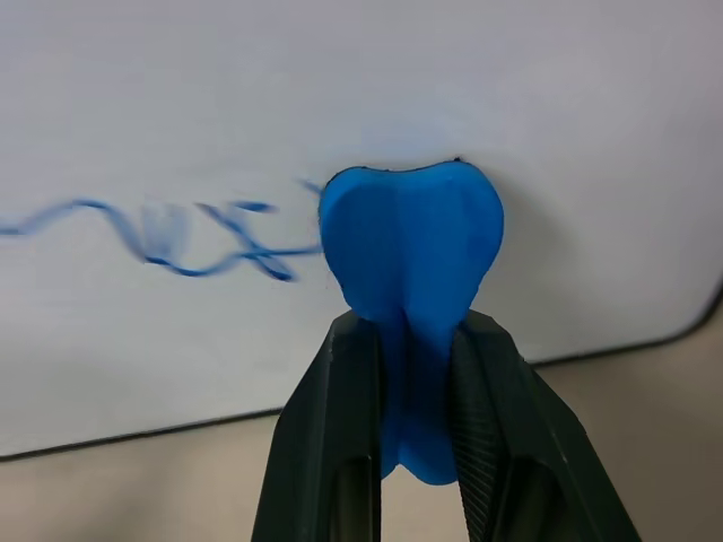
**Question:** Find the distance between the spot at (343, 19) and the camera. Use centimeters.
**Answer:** Looks like 7.2 centimeters.

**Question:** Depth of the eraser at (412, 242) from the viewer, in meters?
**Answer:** I'd say 0.081 meters.

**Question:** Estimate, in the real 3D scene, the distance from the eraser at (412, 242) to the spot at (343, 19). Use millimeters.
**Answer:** Estimated: 39 millimeters.

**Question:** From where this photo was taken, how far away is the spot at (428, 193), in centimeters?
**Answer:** 7.9 centimeters.

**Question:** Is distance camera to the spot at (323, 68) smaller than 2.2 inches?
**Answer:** No.

